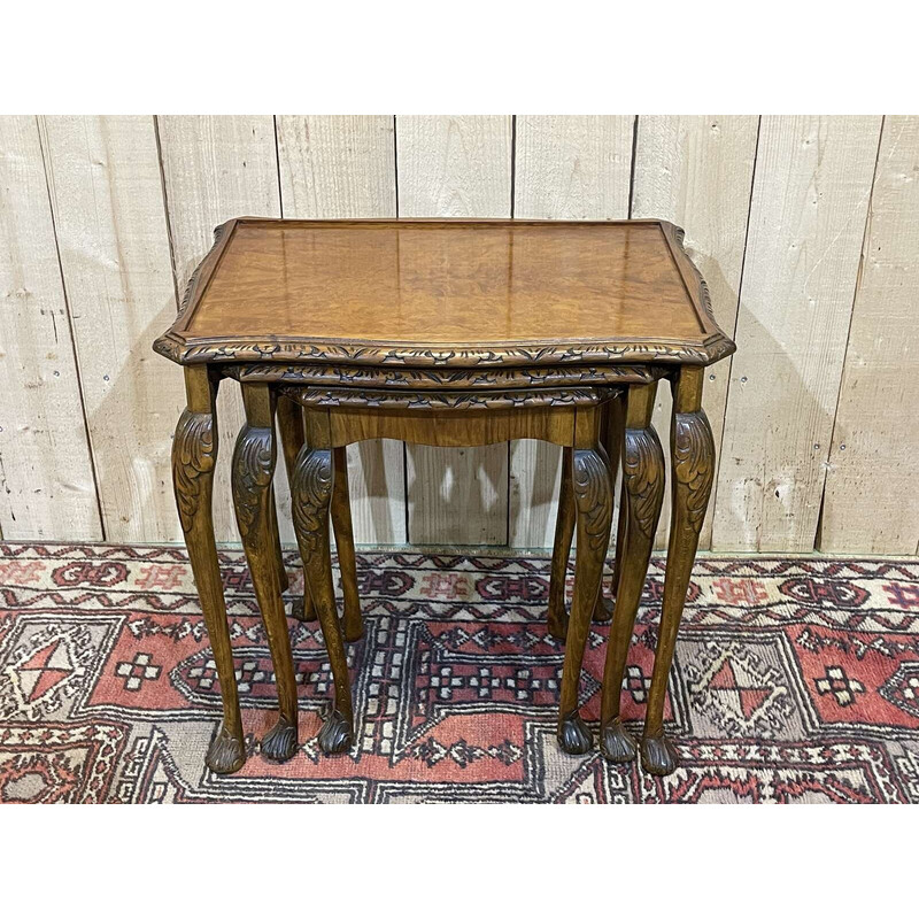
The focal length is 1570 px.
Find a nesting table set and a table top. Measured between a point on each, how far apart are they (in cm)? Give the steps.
Nesting table set: pixel (445, 387), depth ≈ 152.6 cm
Table top: pixel (443, 295), depth ≈ 161.1 cm
Gap across the image ≈ 9.8 cm
Depth gap = 161.1 - 152.6 = 8.5 cm
Distance = √(gap across the image² + depth gap²) = √(9.8² + 8.5²) = 13.0 cm
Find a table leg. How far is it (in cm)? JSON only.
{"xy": [203, 549], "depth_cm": 164.2}
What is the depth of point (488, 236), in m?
1.772
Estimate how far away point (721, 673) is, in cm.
190.3
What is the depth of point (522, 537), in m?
2.128
